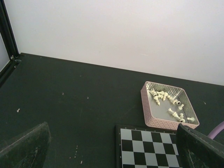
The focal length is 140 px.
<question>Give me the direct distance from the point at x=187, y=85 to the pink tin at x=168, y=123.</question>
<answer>34 cm</answer>
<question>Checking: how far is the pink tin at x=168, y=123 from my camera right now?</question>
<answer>43 cm</answer>
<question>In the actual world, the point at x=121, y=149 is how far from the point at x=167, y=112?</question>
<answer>24 cm</answer>
